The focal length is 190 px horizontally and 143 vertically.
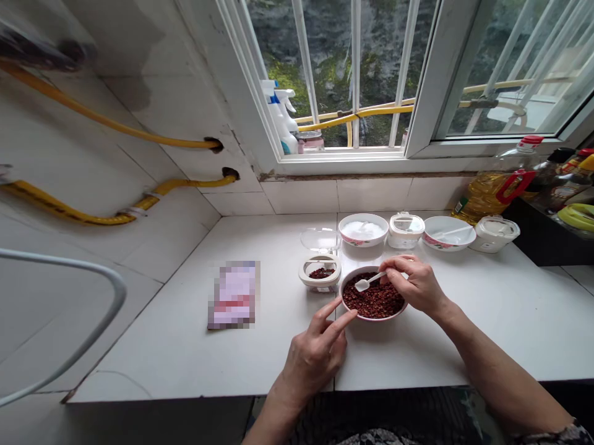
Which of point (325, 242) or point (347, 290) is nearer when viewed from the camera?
point (347, 290)

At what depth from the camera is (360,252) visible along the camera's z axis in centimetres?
47.8

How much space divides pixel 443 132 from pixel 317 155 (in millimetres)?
325

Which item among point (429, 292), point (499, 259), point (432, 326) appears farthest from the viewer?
point (499, 259)

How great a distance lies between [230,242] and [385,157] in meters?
0.502

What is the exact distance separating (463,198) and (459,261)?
0.730ft

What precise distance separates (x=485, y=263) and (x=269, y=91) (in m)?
0.720

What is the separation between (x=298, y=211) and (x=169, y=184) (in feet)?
0.975

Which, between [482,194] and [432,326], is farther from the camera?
[482,194]

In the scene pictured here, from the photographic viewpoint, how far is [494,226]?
1.058 ft

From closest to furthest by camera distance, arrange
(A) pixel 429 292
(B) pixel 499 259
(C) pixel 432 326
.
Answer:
(A) pixel 429 292 < (C) pixel 432 326 < (B) pixel 499 259

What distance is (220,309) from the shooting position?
0.456 metres

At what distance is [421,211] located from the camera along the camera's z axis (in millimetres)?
525

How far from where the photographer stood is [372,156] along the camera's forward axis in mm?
480

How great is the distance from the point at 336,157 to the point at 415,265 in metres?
0.424

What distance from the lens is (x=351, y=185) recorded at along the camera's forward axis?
50.1cm

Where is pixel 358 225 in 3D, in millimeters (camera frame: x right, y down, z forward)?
(150, 9, 454)

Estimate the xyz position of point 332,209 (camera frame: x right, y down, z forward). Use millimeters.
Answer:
(108, -53, 587)

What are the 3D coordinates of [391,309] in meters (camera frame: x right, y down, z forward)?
(0.150, 0.188, 0.284)

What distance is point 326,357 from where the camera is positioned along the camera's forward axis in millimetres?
251

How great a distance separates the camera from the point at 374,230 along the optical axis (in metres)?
0.426

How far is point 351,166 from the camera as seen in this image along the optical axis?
1.574 ft
